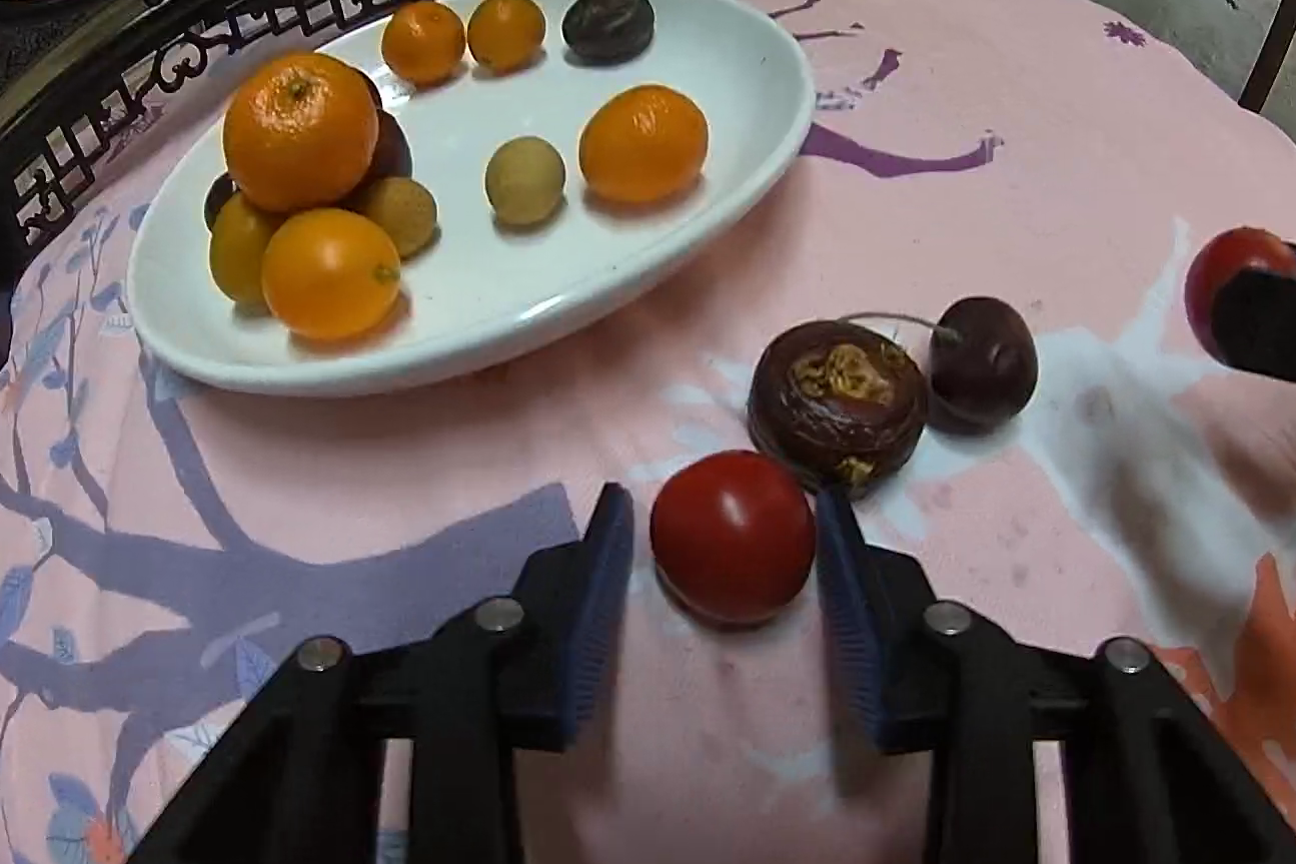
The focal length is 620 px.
After the red tomato at (734, 537) and the dark plum trade places, the dark plum ends up on which side of where it started in the image, right or left?
Left.
Two claims: the dark plum is to the left of the red tomato at (734, 537), or the dark plum is to the right of the red tomato at (734, 537), from the camera's view. Which direction appears in the true claim: left or right?
Right.
With y pointing up, when moving the mouse from the red tomato at (734, 537) to the dark plum, is the vertical offset positive or negative?
Positive.
